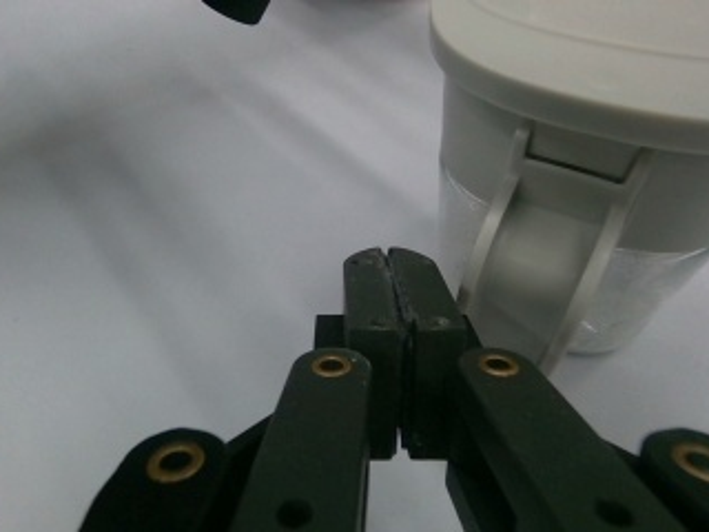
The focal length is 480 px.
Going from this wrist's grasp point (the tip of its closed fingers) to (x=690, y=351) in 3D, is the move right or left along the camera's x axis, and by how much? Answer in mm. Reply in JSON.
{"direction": "right", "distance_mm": 102}

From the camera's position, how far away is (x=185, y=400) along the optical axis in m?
0.17

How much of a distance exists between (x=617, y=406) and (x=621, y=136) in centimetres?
9.4

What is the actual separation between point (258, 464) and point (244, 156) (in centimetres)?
20.1

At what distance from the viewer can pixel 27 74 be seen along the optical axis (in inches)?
11.76

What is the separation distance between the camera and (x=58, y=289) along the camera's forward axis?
0.688ft

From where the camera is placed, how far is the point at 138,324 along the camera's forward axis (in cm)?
19.4

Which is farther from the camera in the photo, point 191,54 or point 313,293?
point 191,54

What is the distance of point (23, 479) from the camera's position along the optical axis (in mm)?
168

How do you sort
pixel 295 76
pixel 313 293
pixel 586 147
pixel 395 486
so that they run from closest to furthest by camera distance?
1. pixel 586 147
2. pixel 395 486
3. pixel 313 293
4. pixel 295 76

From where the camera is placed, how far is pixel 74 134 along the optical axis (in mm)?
263

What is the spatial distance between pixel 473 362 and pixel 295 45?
0.25 m

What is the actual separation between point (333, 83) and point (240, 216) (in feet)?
0.30

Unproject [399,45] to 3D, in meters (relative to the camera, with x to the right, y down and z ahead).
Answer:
(0.025, -0.119, 0.260)

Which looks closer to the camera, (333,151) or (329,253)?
(329,253)

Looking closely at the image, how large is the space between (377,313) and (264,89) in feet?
0.69

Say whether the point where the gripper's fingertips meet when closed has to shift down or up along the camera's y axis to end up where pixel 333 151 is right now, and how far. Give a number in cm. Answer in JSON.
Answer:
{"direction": "up", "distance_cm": 6.0}

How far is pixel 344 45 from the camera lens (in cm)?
26.7

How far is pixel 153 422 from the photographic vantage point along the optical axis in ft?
0.56

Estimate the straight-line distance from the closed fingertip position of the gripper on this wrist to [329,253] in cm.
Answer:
8.8

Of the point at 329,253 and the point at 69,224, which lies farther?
the point at 69,224

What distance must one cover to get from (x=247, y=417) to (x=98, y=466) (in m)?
0.06

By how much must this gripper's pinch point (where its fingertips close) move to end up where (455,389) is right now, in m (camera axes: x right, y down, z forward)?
(0.008, 0.012, -0.040)

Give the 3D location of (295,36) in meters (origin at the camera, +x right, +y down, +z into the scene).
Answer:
(-0.034, -0.133, 0.279)

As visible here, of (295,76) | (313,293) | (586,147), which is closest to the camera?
(586,147)

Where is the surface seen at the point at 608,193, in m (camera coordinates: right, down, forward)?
(0.058, -0.016, 0.110)

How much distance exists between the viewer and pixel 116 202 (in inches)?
9.12
